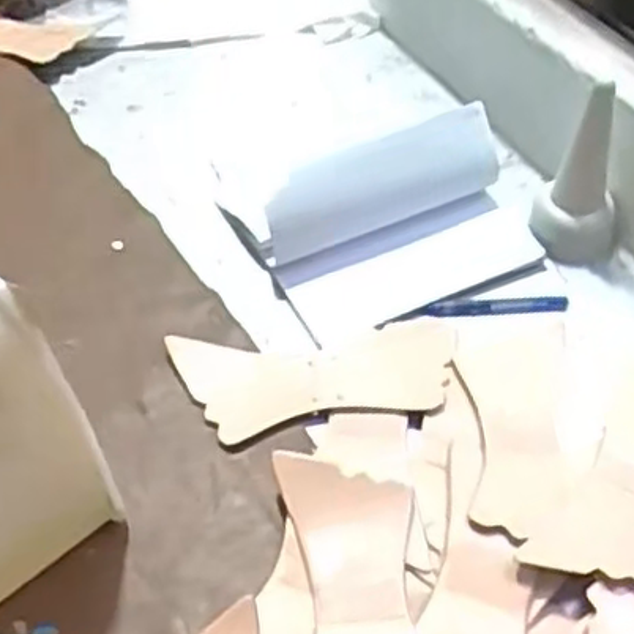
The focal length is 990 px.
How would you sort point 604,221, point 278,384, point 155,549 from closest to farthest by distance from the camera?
point 155,549 → point 278,384 → point 604,221

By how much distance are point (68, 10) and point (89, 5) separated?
0.02 meters

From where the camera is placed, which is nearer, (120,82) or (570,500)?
(570,500)

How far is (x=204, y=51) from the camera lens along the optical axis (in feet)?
3.36

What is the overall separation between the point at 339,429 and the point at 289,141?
35.5cm

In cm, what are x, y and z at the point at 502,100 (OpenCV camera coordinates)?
(19.5, -22.8, 105.6)

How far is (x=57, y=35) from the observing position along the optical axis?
1029 mm

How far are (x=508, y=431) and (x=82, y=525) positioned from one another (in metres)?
0.30

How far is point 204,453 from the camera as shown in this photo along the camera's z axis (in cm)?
70.3

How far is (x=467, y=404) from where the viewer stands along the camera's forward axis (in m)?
0.72

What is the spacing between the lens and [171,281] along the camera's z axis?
2.701 ft

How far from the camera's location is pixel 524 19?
0.87 meters

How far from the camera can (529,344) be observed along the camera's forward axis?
75.9cm

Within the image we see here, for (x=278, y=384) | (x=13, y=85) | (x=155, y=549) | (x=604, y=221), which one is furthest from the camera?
(x=13, y=85)

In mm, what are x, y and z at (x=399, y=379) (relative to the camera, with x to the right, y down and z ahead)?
(61, 46, 726)

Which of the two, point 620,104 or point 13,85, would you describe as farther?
point 13,85

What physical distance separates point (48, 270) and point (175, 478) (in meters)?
0.22

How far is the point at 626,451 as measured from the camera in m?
0.69

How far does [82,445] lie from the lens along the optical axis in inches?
22.53

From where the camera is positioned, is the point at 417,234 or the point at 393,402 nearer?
the point at 393,402

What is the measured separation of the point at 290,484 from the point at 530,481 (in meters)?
0.17

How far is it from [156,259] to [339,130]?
0.24 meters

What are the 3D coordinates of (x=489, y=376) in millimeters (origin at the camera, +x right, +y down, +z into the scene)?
(129, 44, 738)
